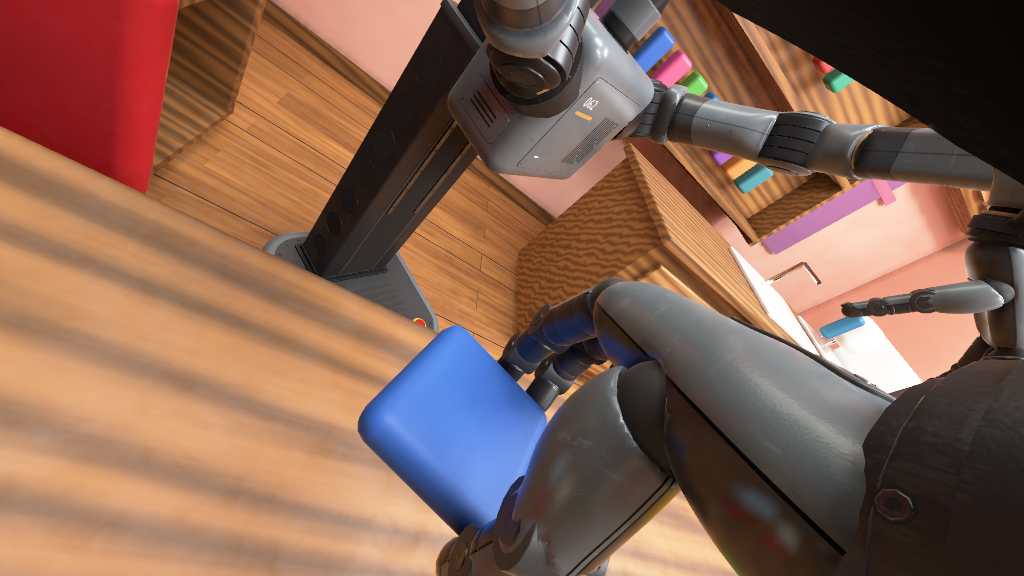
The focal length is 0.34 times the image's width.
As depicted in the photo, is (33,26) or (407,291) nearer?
(33,26)

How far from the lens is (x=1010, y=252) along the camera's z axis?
0.343m

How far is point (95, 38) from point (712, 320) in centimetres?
63.3

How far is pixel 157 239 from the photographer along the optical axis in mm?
337

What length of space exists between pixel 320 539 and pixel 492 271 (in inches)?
67.35

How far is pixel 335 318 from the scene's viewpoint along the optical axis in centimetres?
41.0

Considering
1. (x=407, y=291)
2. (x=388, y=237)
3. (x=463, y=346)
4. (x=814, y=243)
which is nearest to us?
(x=463, y=346)

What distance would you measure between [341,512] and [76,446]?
0.179m

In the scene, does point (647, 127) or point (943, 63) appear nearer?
point (943, 63)

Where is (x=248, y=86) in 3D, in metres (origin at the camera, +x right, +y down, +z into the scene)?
(-1.073, -0.821, 1.544)

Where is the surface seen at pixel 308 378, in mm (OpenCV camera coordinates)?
(-193, 86, 359)

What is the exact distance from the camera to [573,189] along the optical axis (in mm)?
2525

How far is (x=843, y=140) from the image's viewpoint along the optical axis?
0.557 metres

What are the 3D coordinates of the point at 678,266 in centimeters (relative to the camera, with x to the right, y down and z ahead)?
(61.0, -7.9, 138.8)

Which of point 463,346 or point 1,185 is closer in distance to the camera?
point 463,346

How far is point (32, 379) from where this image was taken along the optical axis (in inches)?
9.69

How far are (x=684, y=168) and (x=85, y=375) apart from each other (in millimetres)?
2510

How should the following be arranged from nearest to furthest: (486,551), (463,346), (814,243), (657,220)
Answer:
(486,551) → (463,346) → (657,220) → (814,243)

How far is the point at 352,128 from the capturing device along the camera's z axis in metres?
1.847

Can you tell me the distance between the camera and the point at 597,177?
8.067 feet

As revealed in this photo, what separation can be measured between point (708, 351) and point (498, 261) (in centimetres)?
200.9

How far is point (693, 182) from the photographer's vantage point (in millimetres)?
2474

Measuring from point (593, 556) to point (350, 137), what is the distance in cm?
203.9
